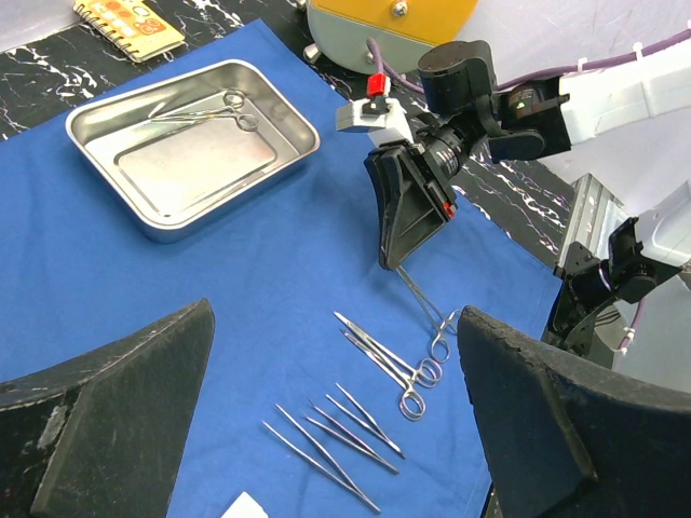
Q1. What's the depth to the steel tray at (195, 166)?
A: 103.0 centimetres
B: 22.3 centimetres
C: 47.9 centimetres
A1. C

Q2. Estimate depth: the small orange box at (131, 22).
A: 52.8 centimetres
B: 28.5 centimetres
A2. A

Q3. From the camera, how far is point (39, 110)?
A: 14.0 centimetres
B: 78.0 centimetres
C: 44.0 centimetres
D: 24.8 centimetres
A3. C

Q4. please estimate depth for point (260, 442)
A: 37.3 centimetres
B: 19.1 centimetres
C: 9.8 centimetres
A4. A

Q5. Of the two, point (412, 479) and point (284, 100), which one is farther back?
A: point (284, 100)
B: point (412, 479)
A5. A

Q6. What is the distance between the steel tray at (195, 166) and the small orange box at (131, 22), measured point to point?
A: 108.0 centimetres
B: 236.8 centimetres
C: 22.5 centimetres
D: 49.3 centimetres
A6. C

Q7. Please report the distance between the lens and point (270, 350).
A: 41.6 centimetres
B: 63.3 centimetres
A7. A

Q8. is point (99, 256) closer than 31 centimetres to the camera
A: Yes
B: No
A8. B

